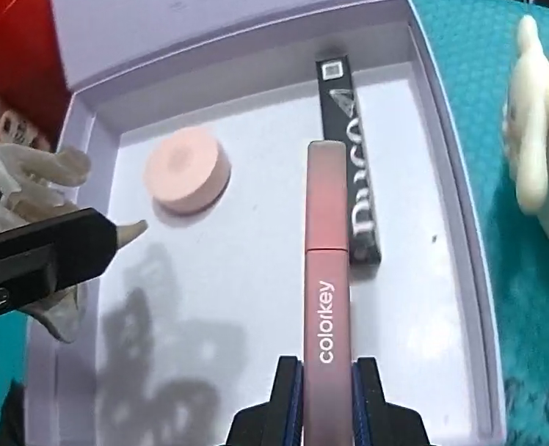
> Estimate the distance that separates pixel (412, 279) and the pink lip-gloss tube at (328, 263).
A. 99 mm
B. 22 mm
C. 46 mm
A.
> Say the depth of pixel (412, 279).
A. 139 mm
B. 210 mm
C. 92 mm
B.
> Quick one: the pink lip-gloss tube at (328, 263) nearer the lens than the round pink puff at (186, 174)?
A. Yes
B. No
A.
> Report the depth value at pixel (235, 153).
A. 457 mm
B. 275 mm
B.
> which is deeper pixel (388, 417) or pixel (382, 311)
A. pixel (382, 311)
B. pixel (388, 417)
A.
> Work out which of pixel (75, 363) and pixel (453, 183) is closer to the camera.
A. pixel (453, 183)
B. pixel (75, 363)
A.
